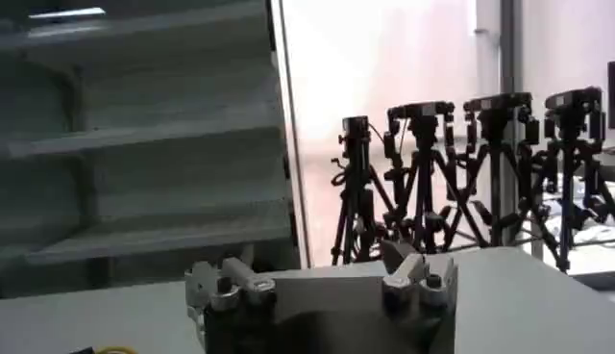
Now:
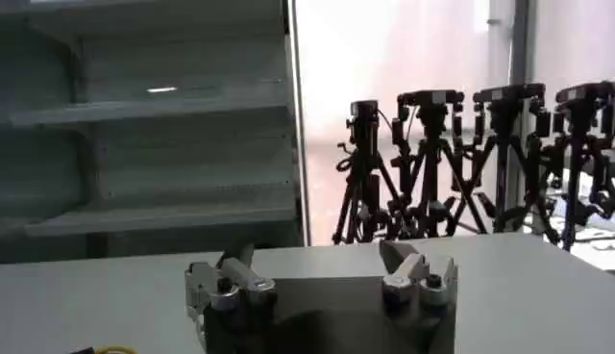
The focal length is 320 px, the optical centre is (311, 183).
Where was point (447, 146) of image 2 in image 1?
[439, 157]
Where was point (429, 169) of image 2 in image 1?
[423, 181]
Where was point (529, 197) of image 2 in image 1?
[525, 204]
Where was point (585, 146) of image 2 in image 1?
[577, 151]
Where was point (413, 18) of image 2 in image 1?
[401, 33]
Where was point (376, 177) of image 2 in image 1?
[370, 191]
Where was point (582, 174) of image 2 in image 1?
[575, 179]
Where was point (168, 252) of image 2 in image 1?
[169, 274]
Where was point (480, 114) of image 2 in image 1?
[472, 123]
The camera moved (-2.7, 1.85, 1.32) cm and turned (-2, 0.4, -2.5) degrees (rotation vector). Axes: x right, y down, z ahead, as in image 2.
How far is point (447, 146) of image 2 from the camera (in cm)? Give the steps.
Match in image 1: (439, 157)
Lens distortion: small
Corrected for the turn = (439, 157) rotated by (2, -0.4, 2.5) degrees = (438, 151)
Shift in x = 438 - 447 = -9 px, too small to triangulate
Depth ≈ 117.3 cm
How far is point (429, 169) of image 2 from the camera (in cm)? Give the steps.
Match in image 1: (423, 181)
Lens distortion: small
Corrected for the turn = (423, 181) rotated by (2, -0.4, 2.5) degrees = (421, 175)
Shift in x = 421 - 429 = -8 px, too small to triangulate
Depth ≈ 117.6 cm
